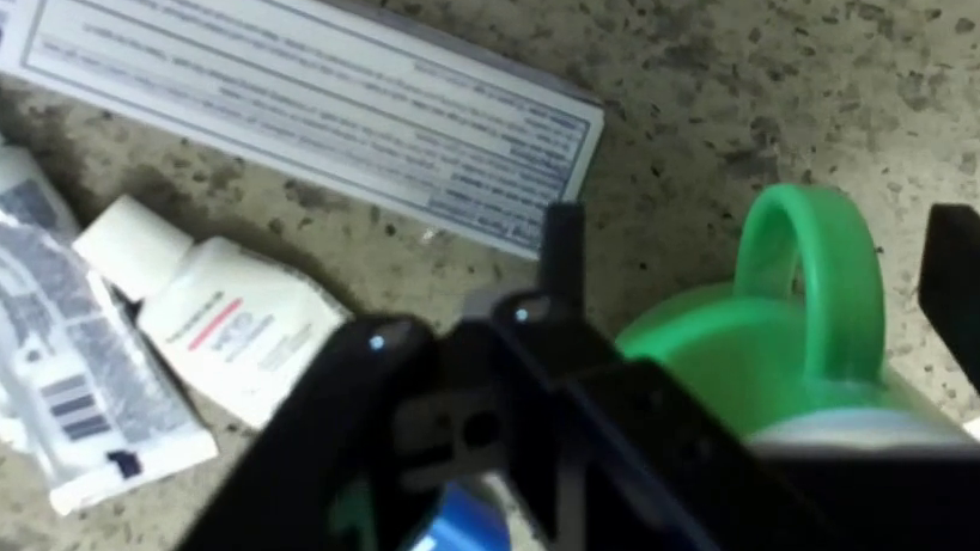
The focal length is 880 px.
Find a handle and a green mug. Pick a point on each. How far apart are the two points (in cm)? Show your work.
Handle: at (807, 227), depth ≈ 15.3 cm
Green mug: at (774, 359), depth ≈ 15.1 cm
Offset in the image plane ≈ 2.3 cm
Depth offset = 15.3 - 15.1 = 0.2 cm
Distance = sqrt(offset in the image plane^2 + depth offset^2) = sqrt(2.3^2 + 0.2^2) = 2.3 cm
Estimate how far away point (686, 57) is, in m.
0.206
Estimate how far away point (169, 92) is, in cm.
16.6
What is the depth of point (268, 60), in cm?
16.7
